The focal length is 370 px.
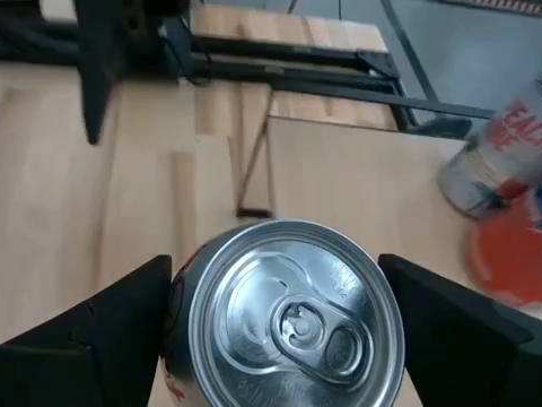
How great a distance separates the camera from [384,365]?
3.47 inches

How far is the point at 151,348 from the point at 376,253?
0.192 meters

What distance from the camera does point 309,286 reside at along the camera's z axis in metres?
0.092

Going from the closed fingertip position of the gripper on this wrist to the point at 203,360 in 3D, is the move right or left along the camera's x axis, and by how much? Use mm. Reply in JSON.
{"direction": "left", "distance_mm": 18}

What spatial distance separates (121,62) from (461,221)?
25.7 cm

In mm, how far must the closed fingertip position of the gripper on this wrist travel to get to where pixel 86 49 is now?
145

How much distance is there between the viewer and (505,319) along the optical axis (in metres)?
0.069

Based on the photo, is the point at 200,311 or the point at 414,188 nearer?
the point at 200,311

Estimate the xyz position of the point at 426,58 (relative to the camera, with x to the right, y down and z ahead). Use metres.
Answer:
(0.911, -0.855, 2.222)

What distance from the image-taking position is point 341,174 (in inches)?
10.97

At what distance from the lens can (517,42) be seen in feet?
8.383

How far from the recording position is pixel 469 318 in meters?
0.070

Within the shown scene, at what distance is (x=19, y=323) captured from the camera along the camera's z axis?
299 mm

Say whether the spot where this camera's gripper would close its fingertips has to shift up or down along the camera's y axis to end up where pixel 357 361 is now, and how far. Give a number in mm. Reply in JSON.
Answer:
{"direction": "down", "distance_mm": 18}

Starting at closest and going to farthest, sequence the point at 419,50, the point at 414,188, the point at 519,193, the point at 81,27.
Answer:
the point at 81,27
the point at 519,193
the point at 414,188
the point at 419,50

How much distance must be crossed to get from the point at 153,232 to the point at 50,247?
0.320 feet

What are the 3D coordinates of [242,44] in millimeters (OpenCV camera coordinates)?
(-43, -235, 542)

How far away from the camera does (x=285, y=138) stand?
28.4 cm

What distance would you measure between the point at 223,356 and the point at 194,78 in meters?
0.474

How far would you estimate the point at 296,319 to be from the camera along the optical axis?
8.8cm

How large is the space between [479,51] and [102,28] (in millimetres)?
2752

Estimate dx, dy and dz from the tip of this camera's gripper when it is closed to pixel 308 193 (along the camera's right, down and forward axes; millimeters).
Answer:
(23, -26, 152)

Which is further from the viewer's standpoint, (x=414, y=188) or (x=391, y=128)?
(x=391, y=128)

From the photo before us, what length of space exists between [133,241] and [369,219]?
0.760ft

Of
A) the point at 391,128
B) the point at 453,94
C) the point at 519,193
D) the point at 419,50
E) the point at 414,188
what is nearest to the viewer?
the point at 519,193

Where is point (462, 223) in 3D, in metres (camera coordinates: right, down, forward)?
(0.141, 0.015, 0.280)

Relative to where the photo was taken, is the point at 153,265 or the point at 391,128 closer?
the point at 153,265
